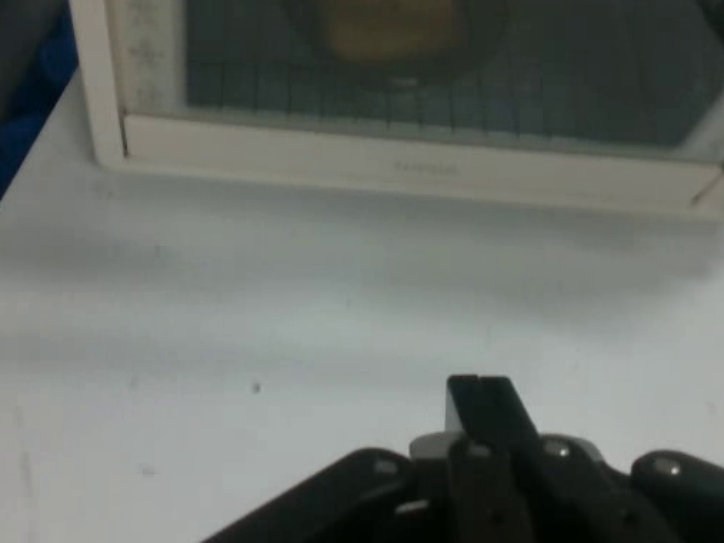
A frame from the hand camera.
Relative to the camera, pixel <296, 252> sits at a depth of 0.603 m.
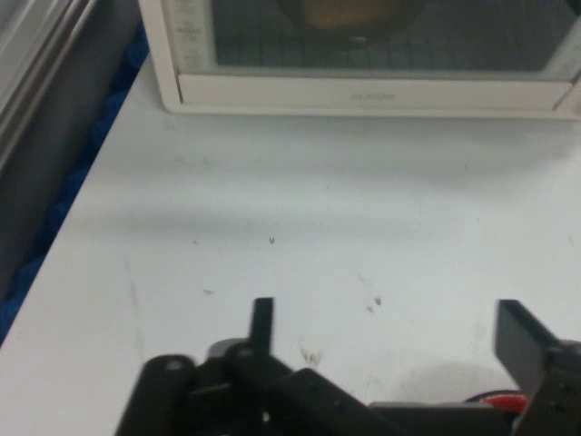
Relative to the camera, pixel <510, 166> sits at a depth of 0.611 m.
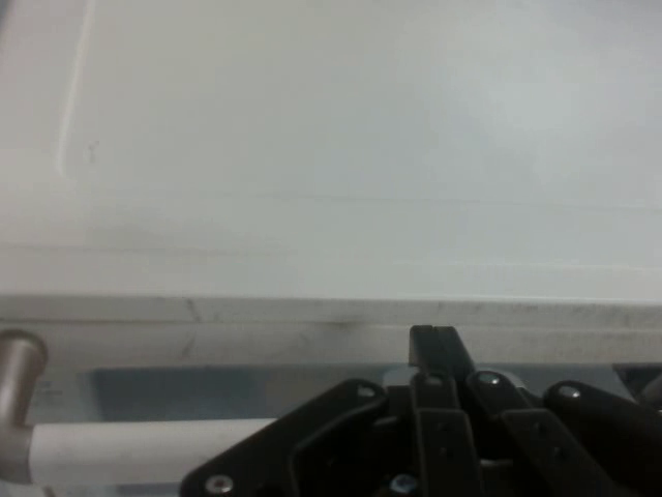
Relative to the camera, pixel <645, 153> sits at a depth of 0.331 m.
